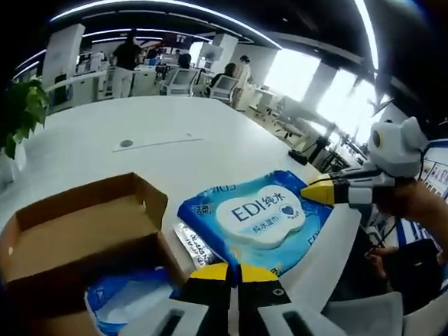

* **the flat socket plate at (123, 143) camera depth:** 0.406 meters
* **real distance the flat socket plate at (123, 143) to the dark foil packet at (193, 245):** 0.361 meters
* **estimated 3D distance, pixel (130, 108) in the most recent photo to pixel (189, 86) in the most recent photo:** 2.082 meters
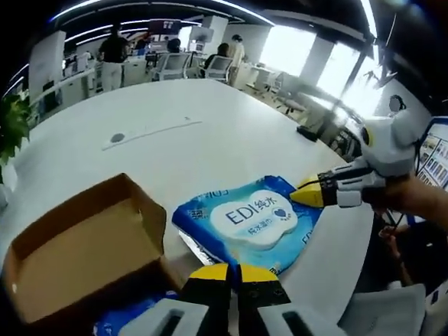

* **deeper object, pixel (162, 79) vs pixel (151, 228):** Pixel (162, 79)
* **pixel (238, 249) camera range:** 0.119 meters
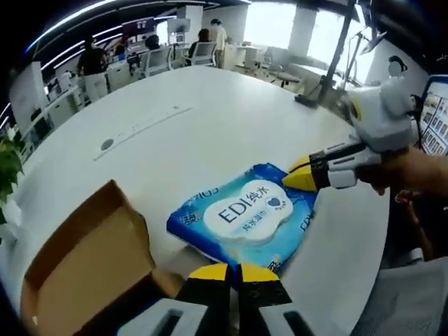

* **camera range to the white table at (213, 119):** 0.381 meters
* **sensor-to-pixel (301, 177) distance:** 0.178 meters
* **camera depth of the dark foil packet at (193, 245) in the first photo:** 0.234 meters
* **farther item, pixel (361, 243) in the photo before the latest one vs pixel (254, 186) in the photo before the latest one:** Pixel (361, 243) in the photo before the latest one
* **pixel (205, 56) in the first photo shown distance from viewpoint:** 2.891 meters
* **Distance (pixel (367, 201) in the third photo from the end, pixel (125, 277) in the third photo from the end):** 0.288 meters
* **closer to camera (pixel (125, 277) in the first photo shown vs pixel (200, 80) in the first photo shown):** Pixel (125, 277) in the first photo shown
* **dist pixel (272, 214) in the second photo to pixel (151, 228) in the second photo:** 0.124 meters
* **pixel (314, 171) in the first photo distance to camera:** 0.631 meters
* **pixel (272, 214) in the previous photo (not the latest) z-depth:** 0.165 meters
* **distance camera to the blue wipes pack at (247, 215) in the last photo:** 0.151 meters
